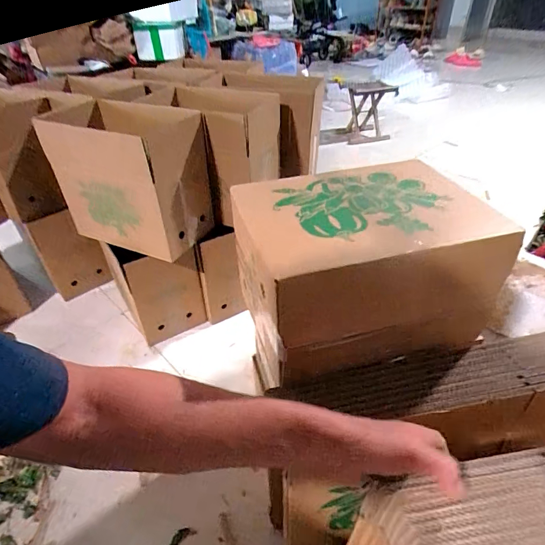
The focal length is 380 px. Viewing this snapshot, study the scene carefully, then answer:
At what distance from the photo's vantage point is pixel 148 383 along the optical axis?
14.00 inches

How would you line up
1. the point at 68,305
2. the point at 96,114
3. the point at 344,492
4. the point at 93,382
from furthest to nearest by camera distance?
the point at 68,305 → the point at 96,114 → the point at 344,492 → the point at 93,382

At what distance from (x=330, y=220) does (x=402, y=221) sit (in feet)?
0.26

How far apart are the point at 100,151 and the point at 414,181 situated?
55.9cm

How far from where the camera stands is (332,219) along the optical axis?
420 mm

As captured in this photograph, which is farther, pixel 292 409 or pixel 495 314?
pixel 495 314

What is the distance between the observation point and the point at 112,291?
1161 millimetres

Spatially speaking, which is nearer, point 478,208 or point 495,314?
point 478,208

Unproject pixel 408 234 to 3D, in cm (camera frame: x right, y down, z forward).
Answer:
(14.5, -4.0, 40.0)

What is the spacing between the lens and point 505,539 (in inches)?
12.77

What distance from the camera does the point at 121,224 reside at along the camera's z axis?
80.9 centimetres

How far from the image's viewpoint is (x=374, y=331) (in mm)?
413

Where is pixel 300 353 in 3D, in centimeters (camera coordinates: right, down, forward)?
(3.1, 8.9, 41.2)

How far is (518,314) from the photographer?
36.91 inches

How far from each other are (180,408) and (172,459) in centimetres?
4.5

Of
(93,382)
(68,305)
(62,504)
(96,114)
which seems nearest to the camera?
(93,382)

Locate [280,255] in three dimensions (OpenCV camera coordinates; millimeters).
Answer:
(8, -16, 367)

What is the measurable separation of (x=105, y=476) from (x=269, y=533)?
0.33 meters

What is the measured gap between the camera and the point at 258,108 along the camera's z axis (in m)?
0.85

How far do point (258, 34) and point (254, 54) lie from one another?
11.0 centimetres

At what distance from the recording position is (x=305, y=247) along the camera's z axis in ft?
1.25

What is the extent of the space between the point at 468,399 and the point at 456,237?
187 mm
